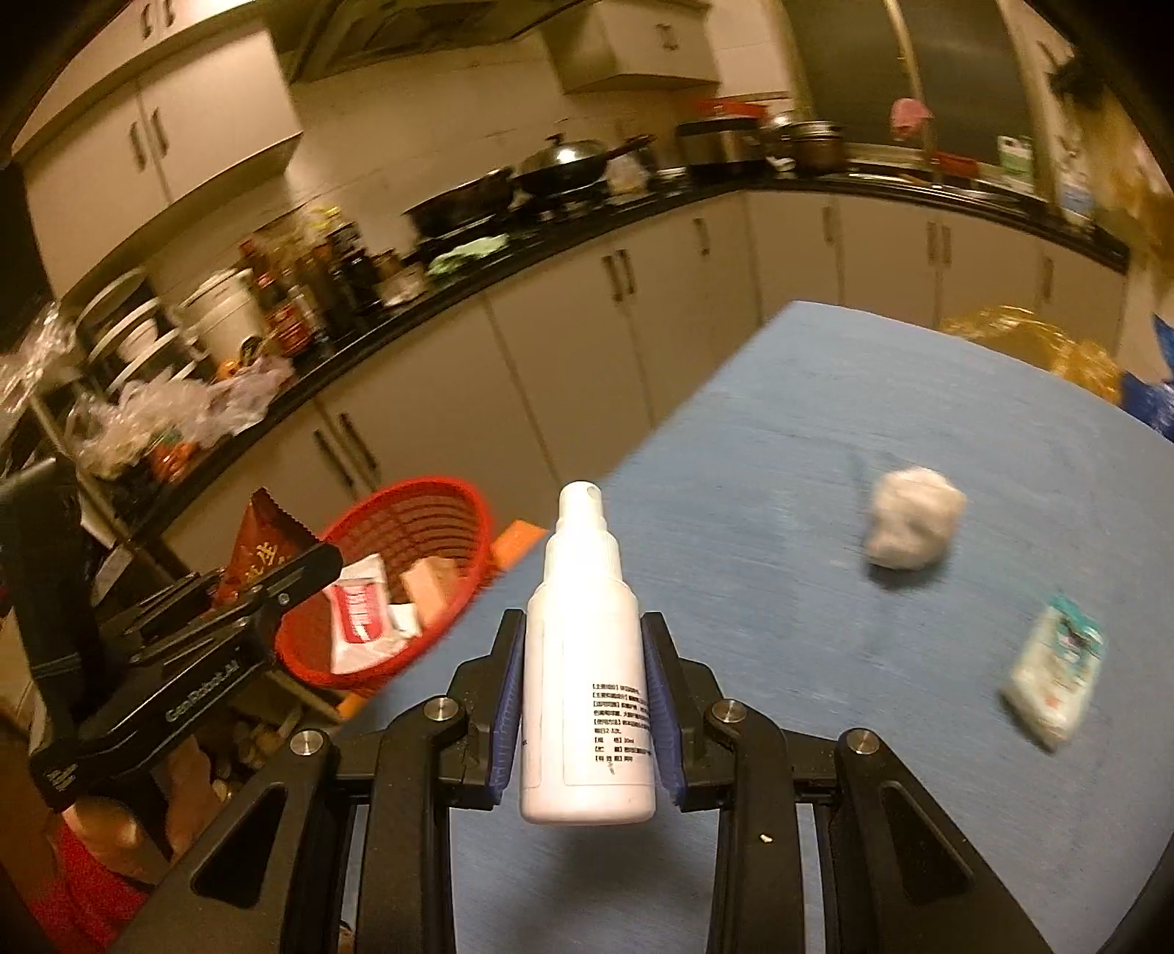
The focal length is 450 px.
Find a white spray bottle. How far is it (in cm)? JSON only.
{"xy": [587, 660], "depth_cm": 9.1}
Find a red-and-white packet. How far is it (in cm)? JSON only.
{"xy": [357, 612], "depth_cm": 33.6}
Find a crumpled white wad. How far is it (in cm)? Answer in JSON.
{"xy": [913, 528], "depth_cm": 17.9}
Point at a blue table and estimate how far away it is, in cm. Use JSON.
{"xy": [808, 456], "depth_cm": 28.5}
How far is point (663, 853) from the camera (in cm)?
14.5
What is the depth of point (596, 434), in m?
1.202
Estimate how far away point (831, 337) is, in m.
0.391
